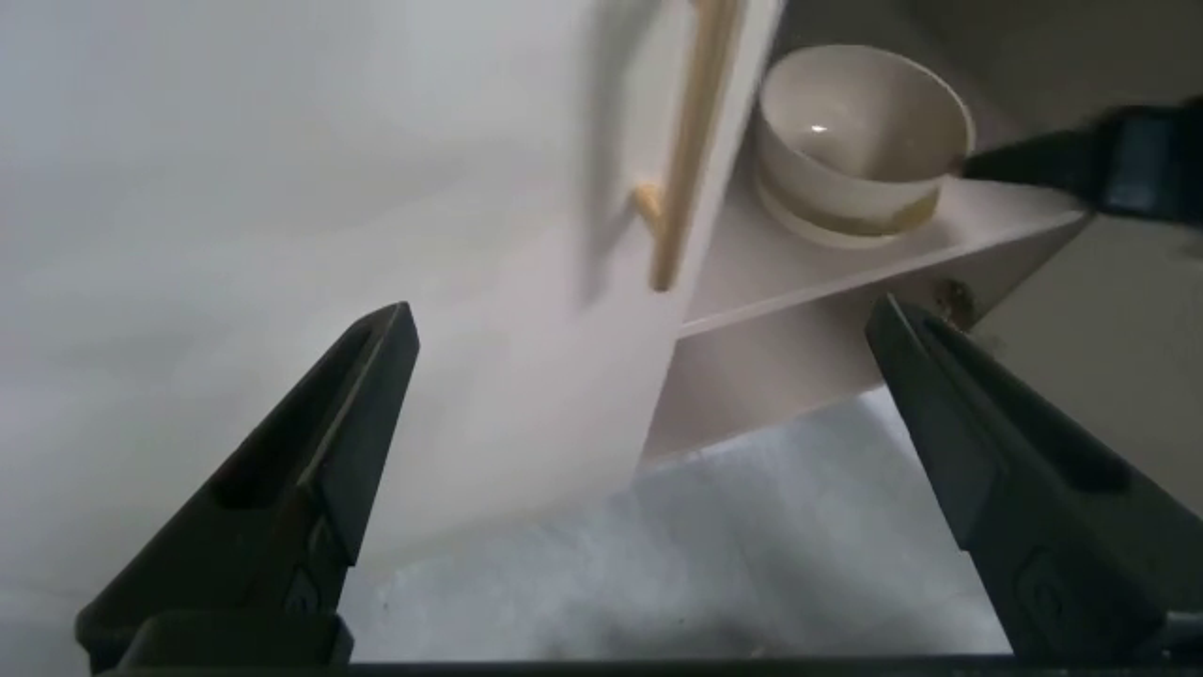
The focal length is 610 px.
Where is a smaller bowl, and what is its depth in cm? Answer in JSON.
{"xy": [867, 123], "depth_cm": 47.8}
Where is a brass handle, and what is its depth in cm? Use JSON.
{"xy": [662, 204], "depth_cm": 22.4}
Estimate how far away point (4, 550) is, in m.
0.280
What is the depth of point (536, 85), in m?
0.184
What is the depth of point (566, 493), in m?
0.579
